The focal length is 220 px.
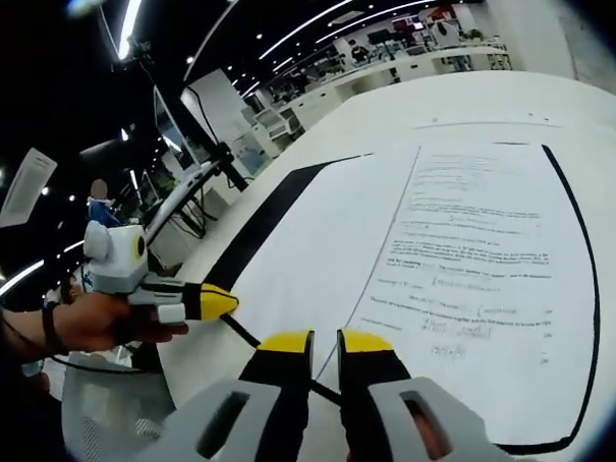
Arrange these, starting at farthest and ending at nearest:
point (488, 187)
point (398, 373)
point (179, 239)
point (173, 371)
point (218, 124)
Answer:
1. point (218, 124)
2. point (179, 239)
3. point (173, 371)
4. point (488, 187)
5. point (398, 373)

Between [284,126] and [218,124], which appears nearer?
[284,126]

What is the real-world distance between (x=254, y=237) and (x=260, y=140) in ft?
11.180

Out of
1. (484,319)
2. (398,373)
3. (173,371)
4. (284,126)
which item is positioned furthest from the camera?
(284,126)

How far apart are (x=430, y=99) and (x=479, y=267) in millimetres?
501

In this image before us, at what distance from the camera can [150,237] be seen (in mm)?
390

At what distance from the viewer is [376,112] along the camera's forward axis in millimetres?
504

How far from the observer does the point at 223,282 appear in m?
0.297

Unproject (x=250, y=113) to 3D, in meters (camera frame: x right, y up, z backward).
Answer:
(-1.025, 2.070, -3.298)

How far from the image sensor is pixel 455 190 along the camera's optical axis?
0.172 m

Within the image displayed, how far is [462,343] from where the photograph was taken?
0.088 m

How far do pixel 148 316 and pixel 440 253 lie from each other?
0.280 metres

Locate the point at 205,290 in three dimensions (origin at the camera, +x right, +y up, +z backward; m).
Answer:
(-0.121, -0.068, -0.224)

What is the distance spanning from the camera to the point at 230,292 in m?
0.264

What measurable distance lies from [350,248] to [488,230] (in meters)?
0.126

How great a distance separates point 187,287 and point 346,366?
21.5 centimetres

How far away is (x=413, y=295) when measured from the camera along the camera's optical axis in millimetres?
130

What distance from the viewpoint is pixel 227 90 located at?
3.717 metres

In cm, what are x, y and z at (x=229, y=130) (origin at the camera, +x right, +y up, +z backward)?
(-158.5, 200.6, -377.8)

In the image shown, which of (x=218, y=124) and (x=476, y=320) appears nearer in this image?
(x=476, y=320)

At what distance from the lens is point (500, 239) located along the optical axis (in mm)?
112

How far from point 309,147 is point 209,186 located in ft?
5.252

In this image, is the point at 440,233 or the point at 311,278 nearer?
the point at 440,233
